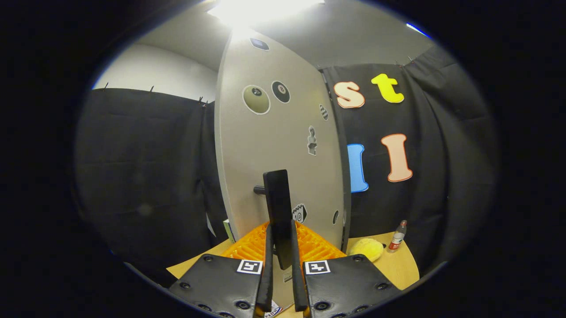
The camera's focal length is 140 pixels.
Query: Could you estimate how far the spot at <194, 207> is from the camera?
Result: Approximately 88.5 cm.
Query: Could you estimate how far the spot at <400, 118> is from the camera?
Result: Approximately 55.8 cm.
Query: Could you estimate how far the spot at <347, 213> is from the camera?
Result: Approximately 35.9 cm.
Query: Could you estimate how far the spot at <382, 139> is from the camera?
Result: Approximately 61.5 cm.
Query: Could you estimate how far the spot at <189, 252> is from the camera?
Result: Approximately 68.5 cm.
